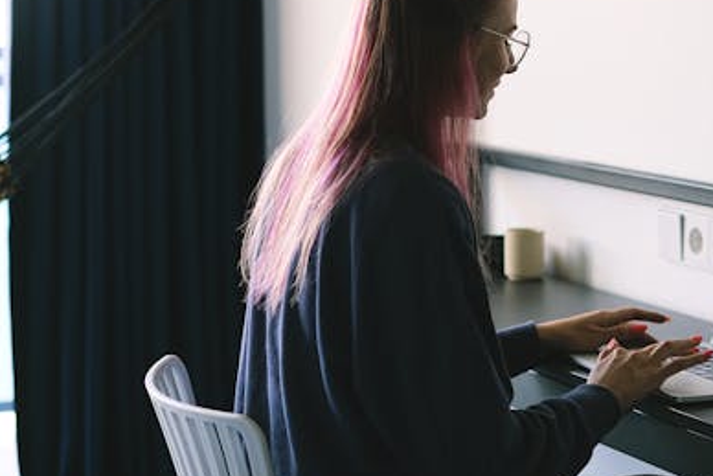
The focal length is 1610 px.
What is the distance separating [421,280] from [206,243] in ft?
6.38

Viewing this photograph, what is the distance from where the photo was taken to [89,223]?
3.37 metres

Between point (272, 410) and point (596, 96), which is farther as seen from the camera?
point (596, 96)

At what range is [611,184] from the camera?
2497 millimetres

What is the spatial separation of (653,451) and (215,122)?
1763mm

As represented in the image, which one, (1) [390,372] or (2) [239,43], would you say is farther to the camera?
(2) [239,43]

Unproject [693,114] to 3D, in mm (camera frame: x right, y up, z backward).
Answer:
(488, 178, -2320)

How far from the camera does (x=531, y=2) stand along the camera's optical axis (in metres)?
2.72

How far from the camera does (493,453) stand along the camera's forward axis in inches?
61.6

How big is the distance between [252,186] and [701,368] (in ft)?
5.46

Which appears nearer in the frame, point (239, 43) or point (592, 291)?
point (592, 291)

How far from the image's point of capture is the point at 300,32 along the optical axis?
3318 mm

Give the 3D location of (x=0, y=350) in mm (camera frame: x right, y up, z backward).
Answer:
(-819, -258, -3743)

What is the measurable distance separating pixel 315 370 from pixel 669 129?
3.03 feet

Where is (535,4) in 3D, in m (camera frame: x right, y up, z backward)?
(0.30, 0.39, -2.71)

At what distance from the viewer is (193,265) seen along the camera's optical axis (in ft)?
11.3

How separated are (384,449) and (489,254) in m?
1.07

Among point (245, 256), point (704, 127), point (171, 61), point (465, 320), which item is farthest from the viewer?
point (171, 61)

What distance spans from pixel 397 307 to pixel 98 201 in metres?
1.91

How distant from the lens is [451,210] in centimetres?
160

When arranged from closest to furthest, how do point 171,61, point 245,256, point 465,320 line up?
point 465,320 < point 245,256 < point 171,61

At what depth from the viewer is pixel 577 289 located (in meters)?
2.58

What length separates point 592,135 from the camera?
101 inches
